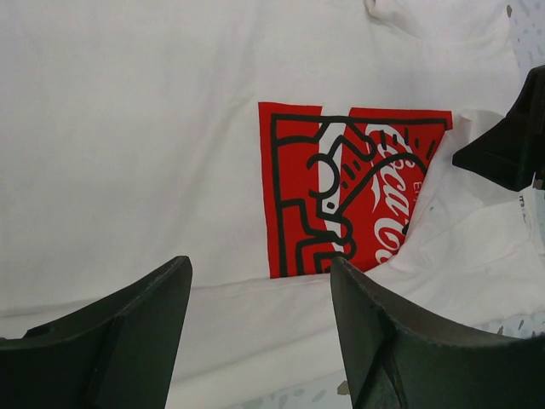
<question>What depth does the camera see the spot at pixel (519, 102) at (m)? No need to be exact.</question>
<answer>Approximately 0.27 meters.</answer>
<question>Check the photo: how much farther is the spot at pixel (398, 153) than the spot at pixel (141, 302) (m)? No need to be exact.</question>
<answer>Approximately 0.28 meters.</answer>
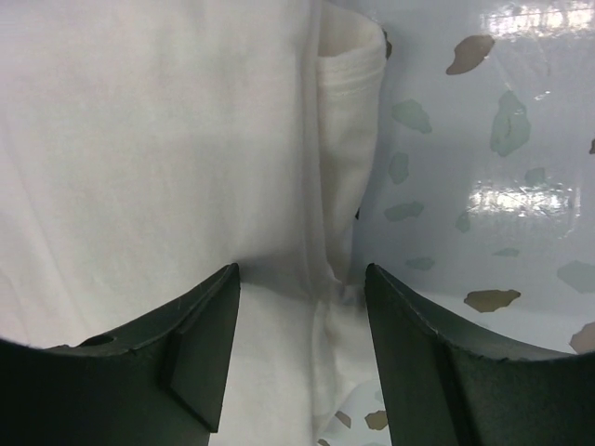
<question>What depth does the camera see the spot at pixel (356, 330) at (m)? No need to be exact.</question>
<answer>Approximately 0.16 meters.</answer>
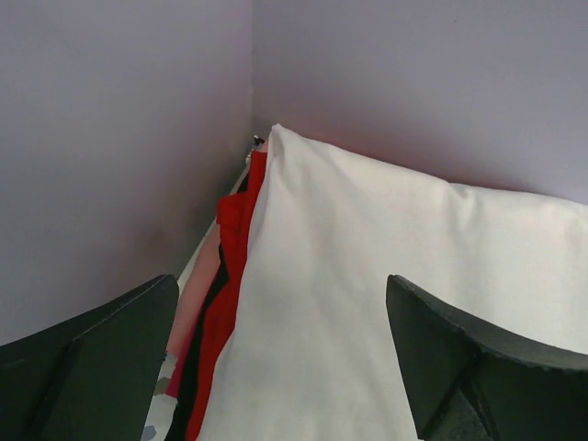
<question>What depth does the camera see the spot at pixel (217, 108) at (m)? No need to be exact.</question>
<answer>Approximately 0.25 meters.</answer>
